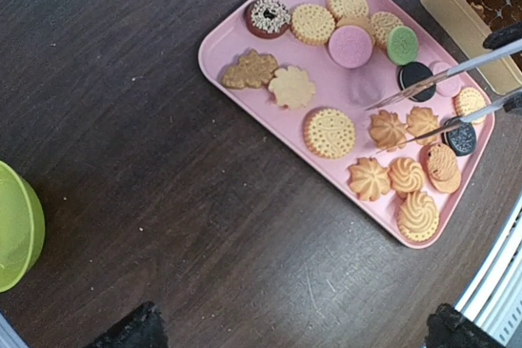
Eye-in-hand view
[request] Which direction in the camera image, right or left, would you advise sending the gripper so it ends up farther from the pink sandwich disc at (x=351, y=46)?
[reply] Left.
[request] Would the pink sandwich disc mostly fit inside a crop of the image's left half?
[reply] No.
